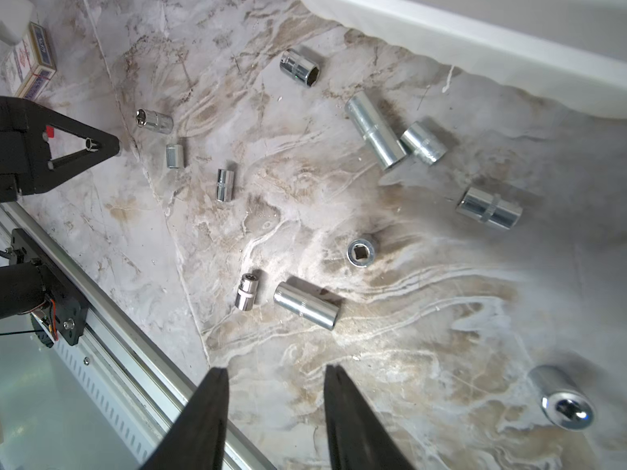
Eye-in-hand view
> Is the upright socket located at (361, 253) less than 200 mm away from the gripper tips or not? Write 1 for yes and 0 for no.
1
> I need to know whether the long socket located at (307, 304) is less than 50 mm from the hand's fingertips. Write 1 for yes and 0 for no.
0
